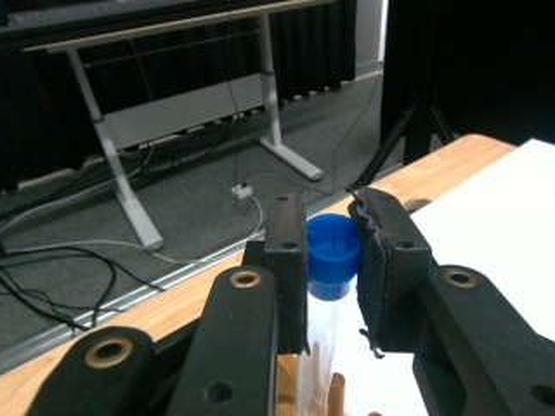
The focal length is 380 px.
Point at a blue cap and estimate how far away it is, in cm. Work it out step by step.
Pixel: (333, 247)
Opposite edges: (333, 214), (333, 299)
Apparent size = 299 - 214 = 85 px
True size ≈ 2.2 cm
Distance from the camera = focal length · true size / apparent size = 380 · 2.2 / 85 = 9.8 cm
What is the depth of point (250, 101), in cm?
176.8
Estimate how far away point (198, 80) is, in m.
1.855
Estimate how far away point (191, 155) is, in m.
1.970
